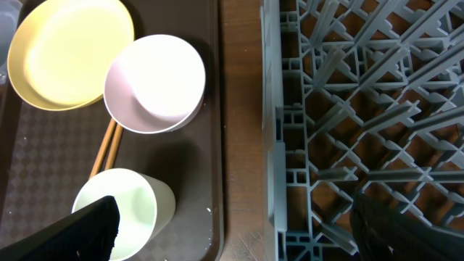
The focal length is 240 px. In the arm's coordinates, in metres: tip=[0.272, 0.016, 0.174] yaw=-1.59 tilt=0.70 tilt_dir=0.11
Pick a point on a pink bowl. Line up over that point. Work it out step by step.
Pink bowl: pixel (154, 91)
Going straight down, the gripper lands at: (247, 200)
Offset right in the image ~ -0.118 m
Offset up in the image ~ 0.134 m
Image right, in the arm's axes = (cos(yaw), sin(yaw)) = (cos(-1.59), sin(-1.59)) = (-0.019, -1.000)
Image up, in the arm's axes = (-sin(yaw), cos(yaw)) = (1.000, -0.019)
Move = offset right * image right + offset up * image up = -0.118 * (-0.019, -1.000) + 0.134 * (1.000, -0.019) = (0.136, 0.115) m
New position = tip + move = (0.272, 0.016) + (0.136, 0.115) = (0.408, 0.131) m
Distance to move = sqrt(0.136**2 + 0.115**2) = 0.178 m
Lined up to begin with (within 0.02 m)? 0.178 >= 0.02, so no
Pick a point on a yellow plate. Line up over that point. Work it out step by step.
Yellow plate: pixel (75, 32)
Going straight down, the gripper lands at: (247, 200)
Offset right in the image ~ -0.249 m
Offset up in the image ~ 0.233 m
Image right, in the arm's axes = (cos(yaw), sin(yaw)) = (cos(-1.59), sin(-1.59)) = (-0.019, -1.000)
Image up, in the arm's axes = (-sin(yaw), cos(yaw)) = (1.000, -0.019)
Move = offset right * image right + offset up * image up = -0.249 * (-0.019, -1.000) + 0.233 * (1.000, -0.019) = (0.238, 0.245) m
New position = tip + move = (0.272, 0.016) + (0.238, 0.245) = (0.510, 0.261) m
Distance to move = sqrt(0.238**2 + 0.245**2) = 0.342 m
Lined up to begin with (within 0.02 m)? 0.342 >= 0.02, so no
